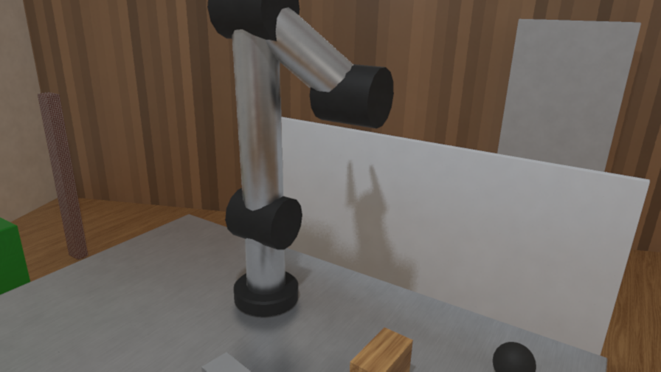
The difference in camera distance, the spot at pixel 79,281 minus the spot at pixel 293,22, is 27.0 cm.
The distance from the camera to the spot at pixel 285,273 is 99.4 cm.
The distance separating the spot at pixel 344,97 and the spot at pixel 285,273 is roughly 42.9 cm.
The camera sees the spot at pixel 344,97 at a depth of 75.0 cm.
Measured from the camera, the closer of the spot at pixel 18,256 and the spot at pixel 272,263 is the spot at pixel 272,263.
Along the camera's viewing axis, the spot at pixel 142,317 is 89.8 cm out.
A string stretched from the spot at pixel 18,256 to the spot at pixel 142,317 would measure 129.5 cm.
